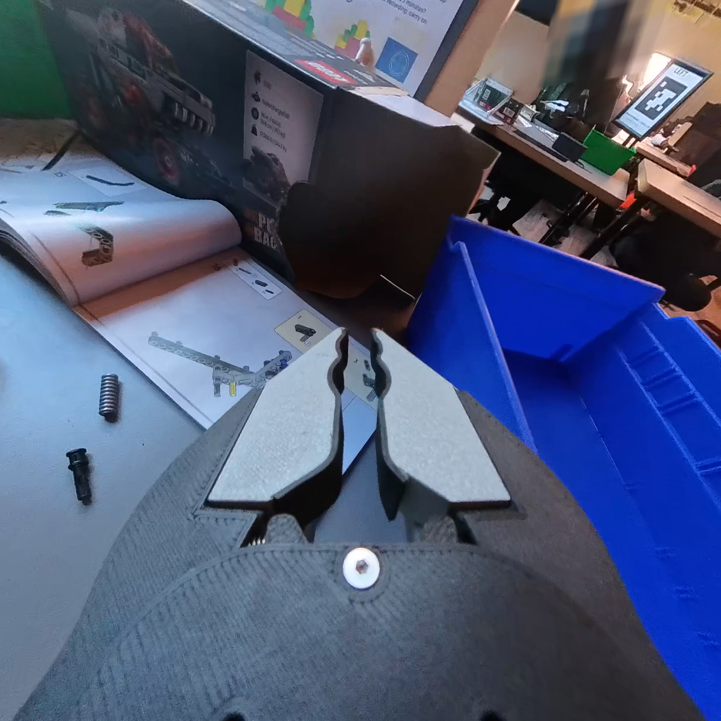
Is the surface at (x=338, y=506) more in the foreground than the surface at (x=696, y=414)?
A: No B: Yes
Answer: B
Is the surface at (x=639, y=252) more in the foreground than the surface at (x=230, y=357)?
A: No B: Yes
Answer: A
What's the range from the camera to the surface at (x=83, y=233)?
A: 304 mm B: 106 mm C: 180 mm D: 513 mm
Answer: C
